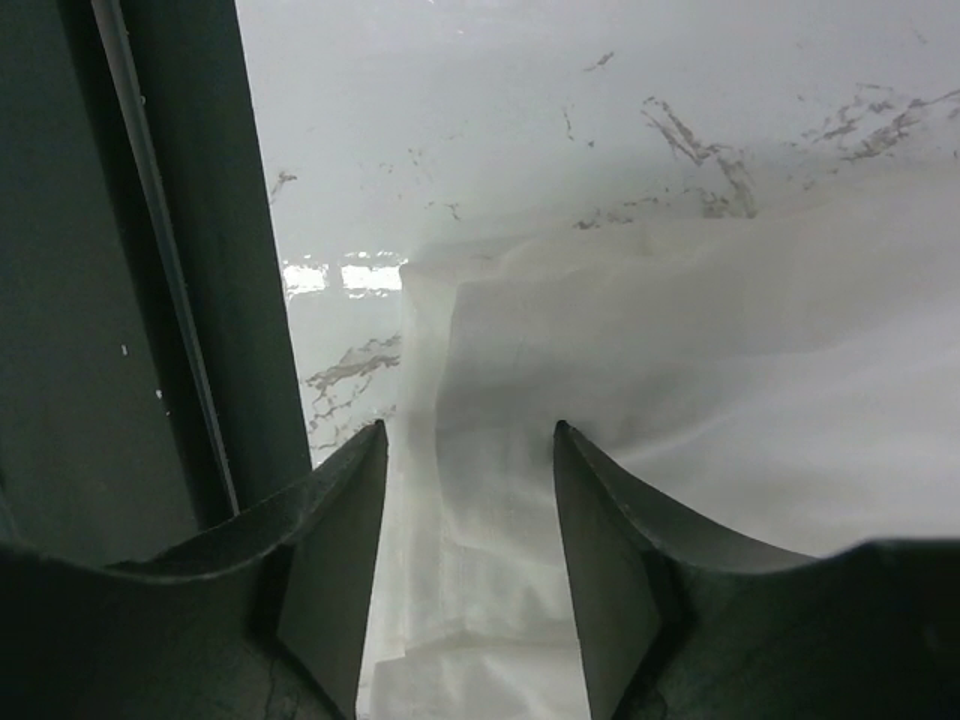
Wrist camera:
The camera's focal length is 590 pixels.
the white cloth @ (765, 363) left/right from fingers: right: 7.4 cm
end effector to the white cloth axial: 1.3 cm
